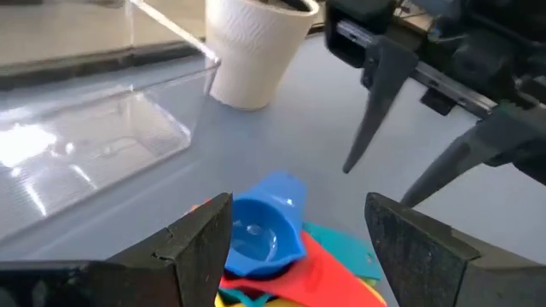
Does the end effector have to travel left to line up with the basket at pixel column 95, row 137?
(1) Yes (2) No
1
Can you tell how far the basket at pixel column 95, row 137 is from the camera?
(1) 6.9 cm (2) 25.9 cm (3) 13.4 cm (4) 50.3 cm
2
